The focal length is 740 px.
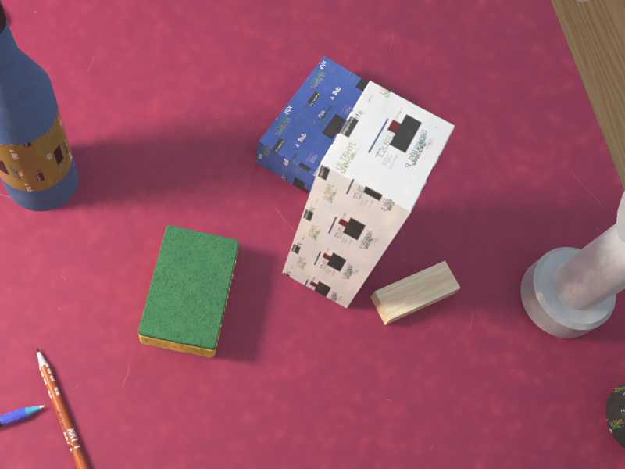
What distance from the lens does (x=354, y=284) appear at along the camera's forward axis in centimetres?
59.5

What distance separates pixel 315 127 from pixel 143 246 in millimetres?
184

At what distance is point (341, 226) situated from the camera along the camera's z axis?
522 millimetres

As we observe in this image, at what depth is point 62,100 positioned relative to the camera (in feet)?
2.232

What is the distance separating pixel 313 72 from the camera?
0.689 meters

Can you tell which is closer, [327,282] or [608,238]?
[608,238]

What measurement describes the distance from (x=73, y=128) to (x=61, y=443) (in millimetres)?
276

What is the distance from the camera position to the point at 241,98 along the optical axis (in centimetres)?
71.1

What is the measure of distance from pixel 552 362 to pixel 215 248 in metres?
0.312

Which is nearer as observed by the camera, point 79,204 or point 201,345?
point 201,345

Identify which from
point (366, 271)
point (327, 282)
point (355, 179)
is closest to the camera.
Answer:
point (355, 179)

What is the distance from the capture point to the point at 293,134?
0.660 meters

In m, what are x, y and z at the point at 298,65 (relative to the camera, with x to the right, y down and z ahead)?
(-0.014, -0.167, 0.736)

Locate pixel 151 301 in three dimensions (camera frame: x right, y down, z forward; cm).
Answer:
(-12.7, 5.3, 58.7)

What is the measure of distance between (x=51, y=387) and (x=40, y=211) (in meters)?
0.154

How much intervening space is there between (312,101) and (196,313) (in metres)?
0.223

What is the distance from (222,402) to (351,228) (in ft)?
0.621

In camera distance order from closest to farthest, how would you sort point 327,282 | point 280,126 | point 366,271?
point 366,271 < point 327,282 < point 280,126

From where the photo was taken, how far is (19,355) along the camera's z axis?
588 millimetres

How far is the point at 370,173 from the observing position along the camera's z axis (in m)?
0.466

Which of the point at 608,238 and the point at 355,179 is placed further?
the point at 608,238

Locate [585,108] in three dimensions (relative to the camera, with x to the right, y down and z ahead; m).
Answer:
(0.283, -0.131, 0.771)

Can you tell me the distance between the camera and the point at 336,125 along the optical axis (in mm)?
670
